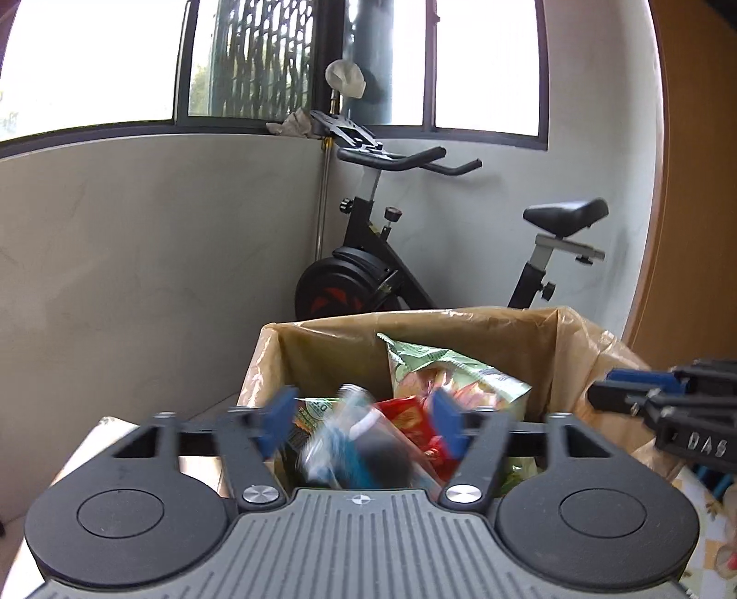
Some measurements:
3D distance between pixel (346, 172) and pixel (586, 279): 107.7 centimetres.
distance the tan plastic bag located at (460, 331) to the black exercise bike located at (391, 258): 85.4 centimetres.
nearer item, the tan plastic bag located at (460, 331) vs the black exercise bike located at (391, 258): The tan plastic bag.
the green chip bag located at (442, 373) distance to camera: 25.1 centimetres.
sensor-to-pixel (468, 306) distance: 133.7 centimetres.
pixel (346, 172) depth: 144.3 centimetres.
